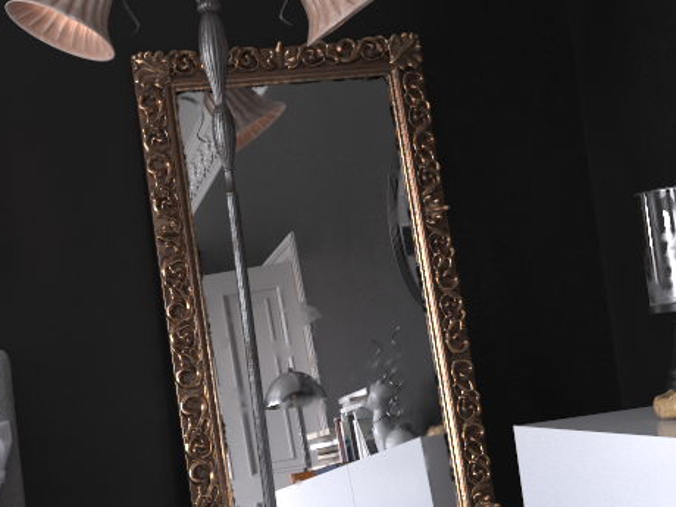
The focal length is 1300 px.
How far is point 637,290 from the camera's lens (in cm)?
444

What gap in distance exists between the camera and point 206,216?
4.15 metres

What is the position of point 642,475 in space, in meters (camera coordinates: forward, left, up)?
(3.24, -0.73, -0.54)

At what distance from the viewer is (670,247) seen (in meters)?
3.72

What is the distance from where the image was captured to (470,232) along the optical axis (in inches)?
177

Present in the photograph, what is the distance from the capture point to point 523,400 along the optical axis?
14.7ft

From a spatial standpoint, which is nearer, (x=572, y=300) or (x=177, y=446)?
(x=177, y=446)

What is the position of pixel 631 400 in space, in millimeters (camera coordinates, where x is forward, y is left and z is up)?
(4546, -992, -502)

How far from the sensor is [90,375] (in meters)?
4.06

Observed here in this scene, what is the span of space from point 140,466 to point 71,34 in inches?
54.5

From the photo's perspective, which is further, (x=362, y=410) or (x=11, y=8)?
(x=362, y=410)

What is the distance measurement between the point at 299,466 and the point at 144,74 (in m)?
1.34

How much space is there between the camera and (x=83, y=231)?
161 inches

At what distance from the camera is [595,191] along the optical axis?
4.63 m

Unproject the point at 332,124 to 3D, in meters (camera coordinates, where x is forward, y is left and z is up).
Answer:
(4.33, 0.02, 0.43)

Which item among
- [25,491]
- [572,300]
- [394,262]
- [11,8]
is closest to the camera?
[11,8]

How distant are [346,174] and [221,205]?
1.44 ft

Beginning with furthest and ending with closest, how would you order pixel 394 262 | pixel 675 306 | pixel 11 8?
pixel 394 262
pixel 675 306
pixel 11 8

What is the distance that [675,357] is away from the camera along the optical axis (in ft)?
12.4

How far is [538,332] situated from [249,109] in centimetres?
126

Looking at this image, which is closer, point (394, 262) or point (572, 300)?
point (394, 262)

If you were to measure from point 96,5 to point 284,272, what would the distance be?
3.78 ft

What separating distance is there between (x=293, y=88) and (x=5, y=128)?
0.95m
